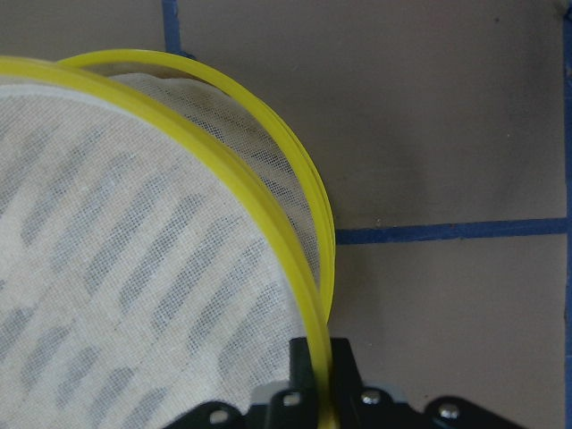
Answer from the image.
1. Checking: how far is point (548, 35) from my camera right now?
About 24.5 centimetres from the camera.
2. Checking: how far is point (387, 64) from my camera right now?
About 25.5 centimetres from the camera.
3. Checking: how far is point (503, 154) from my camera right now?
About 25.4 centimetres from the camera.
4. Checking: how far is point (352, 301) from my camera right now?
About 27.0 centimetres from the camera.
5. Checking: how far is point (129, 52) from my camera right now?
About 21.0 centimetres from the camera.
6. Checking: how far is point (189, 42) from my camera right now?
About 26.4 centimetres from the camera.
